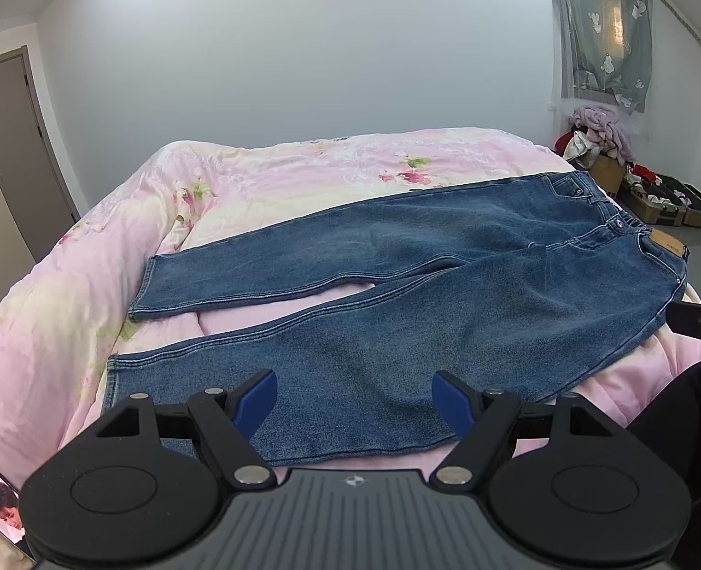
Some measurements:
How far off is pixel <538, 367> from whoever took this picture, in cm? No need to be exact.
Depth: 27 centimetres.

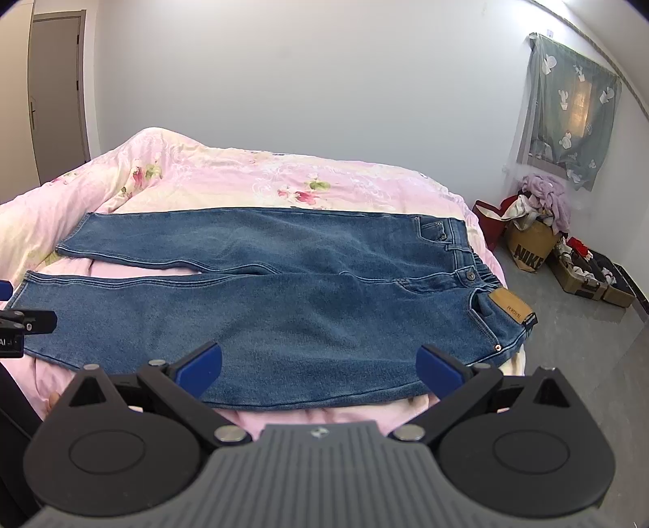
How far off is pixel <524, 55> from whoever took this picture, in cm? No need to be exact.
Depth: 128 centimetres.

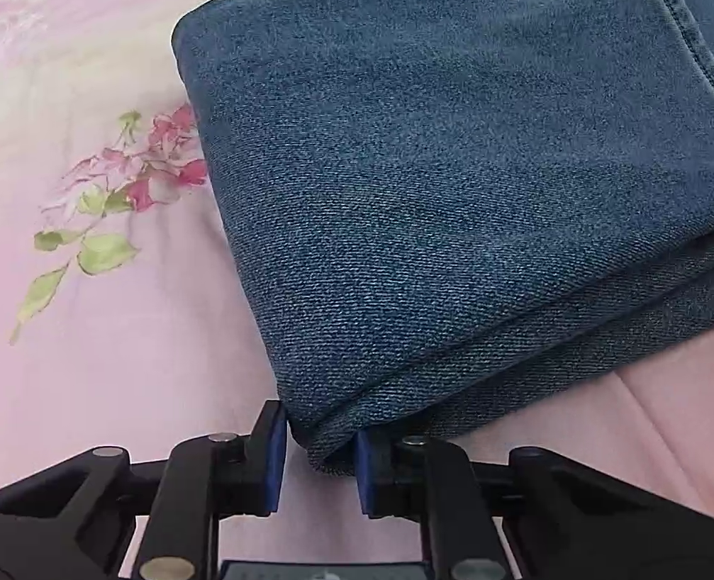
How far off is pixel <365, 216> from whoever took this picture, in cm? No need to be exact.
Depth: 16 centimetres.

